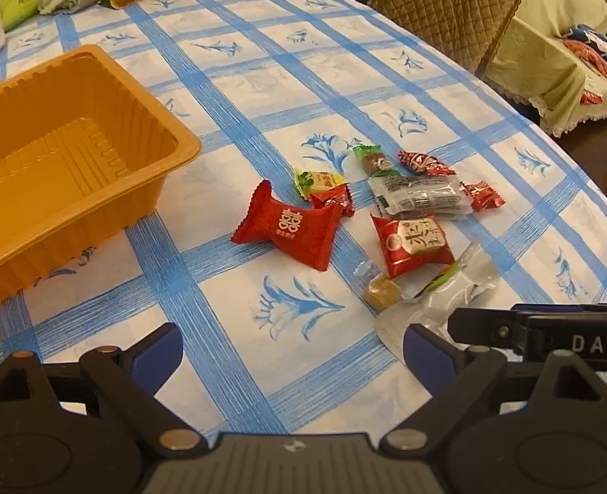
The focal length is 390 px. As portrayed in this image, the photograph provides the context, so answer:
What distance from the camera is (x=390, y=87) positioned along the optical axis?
44.2cm

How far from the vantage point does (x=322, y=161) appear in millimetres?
340

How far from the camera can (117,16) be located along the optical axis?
19.04 inches

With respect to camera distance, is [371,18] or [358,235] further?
[371,18]

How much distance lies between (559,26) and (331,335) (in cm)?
306.5

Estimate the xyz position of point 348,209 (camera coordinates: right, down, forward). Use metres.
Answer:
(0.035, -0.029, 0.298)

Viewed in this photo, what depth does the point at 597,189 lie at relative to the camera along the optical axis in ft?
1.36

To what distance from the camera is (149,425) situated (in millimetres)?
62

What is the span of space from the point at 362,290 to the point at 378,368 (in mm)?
57

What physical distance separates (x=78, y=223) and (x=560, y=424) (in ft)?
0.82

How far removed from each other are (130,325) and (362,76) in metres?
0.39

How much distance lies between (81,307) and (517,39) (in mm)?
2159

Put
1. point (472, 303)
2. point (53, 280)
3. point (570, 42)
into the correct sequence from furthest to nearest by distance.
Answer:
point (570, 42) > point (472, 303) > point (53, 280)

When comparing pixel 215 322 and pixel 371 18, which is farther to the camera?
pixel 371 18

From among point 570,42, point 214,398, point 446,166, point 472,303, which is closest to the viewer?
point 214,398

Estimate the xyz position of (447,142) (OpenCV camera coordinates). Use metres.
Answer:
(0.159, -0.114, 0.394)

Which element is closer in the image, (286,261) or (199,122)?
(286,261)

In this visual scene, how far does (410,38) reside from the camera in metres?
0.57

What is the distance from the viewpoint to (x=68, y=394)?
79 millimetres

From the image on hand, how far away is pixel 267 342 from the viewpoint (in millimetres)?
236

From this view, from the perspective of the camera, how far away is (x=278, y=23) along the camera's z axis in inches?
20.19

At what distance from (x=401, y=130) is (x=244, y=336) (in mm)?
276

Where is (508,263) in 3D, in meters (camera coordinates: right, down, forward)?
(0.180, 0.016, 0.306)
